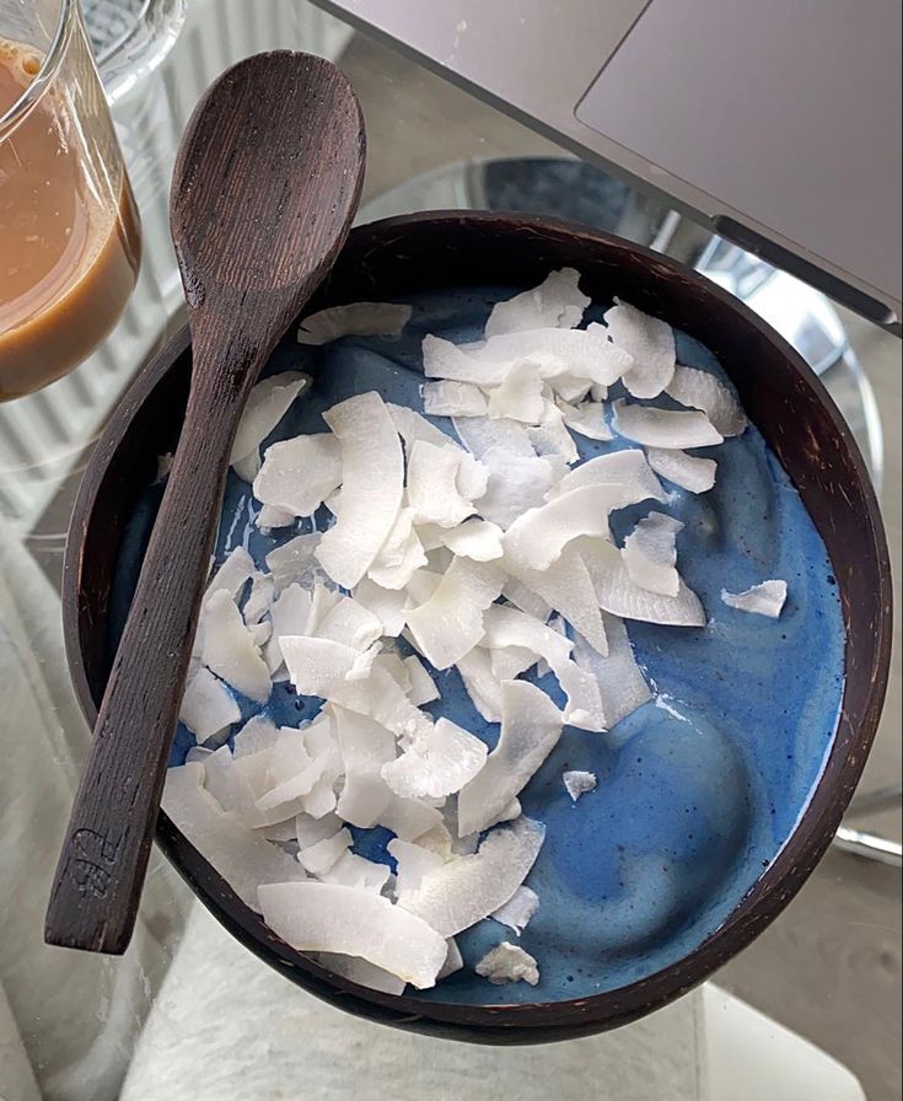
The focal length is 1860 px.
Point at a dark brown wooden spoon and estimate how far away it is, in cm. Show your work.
Location: (235, 309)
Endpoints: (81, 948), (296, 57)
Size in the image = √((296 - 81)² + (948 - 57)²) = 917 px
Physical size ≈ 14.7 cm
Distance = focal length · physical size / size in the image = 1860 · 14.7 / 917 = 29.8 cm
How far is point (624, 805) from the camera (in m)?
0.300
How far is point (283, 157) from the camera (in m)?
0.312
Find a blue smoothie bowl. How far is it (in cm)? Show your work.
Location: (715, 686)
Endpoints: (328, 280), (777, 913)
Size in the image = √((777 - 328)² + (913 - 280)²) = 776 px
Physical size ≈ 12.7 cm
Distance = focal length · physical size / size in the image = 1860 · 12.7 / 776 = 30.4 cm
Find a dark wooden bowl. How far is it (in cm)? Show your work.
Location: (769, 409)
Endpoints: (179, 336), (837, 815)
Size in the image = √((837 - 179)² + (815 - 336)²) = 814 px
Physical size ≈ 13.4 cm
Distance = focal length · physical size / size in the image = 1860 · 13.4 / 814 = 30.6 cm
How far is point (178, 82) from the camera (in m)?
0.385
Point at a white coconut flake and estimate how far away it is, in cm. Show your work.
Location: (363, 487)
Endpoints: (350, 587), (372, 393)
Size in the image = √((372 - 350)² + (587 - 393)²) = 195 px
Physical size ≈ 3.3 cm
Distance = focal length · physical size / size in the image = 1860 · 3.3 / 195 = 31.5 cm
